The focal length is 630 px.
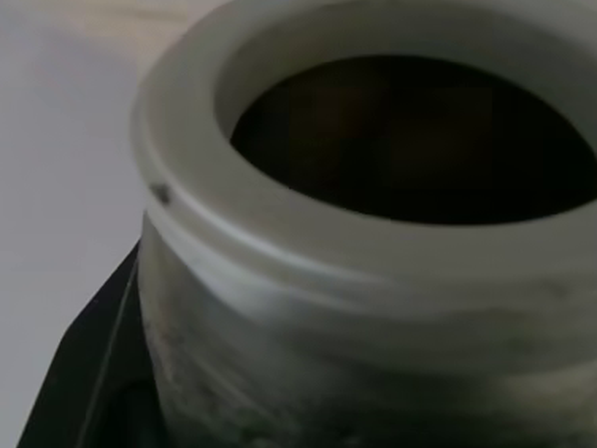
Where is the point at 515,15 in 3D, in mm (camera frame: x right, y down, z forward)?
(22, -21, 61)

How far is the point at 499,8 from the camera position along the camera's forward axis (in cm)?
6.1

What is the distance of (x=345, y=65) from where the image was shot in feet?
0.215

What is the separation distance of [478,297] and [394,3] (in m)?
0.030

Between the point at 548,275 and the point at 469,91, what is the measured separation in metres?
0.021

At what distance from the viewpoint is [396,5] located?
0.205 ft

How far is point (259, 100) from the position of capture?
6.6cm

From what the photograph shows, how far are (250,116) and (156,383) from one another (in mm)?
29

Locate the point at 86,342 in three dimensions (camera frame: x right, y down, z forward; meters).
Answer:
(-0.022, 0.012, 0.066)

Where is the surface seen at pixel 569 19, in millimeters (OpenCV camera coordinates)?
(27, -20, 61)

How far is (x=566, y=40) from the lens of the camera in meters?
0.060

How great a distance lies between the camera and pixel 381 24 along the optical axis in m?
0.063

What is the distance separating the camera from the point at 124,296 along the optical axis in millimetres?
70

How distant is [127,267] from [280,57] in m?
0.030

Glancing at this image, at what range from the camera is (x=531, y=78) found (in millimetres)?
64

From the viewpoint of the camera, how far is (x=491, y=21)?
0.062 meters

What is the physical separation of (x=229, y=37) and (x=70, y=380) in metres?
0.038
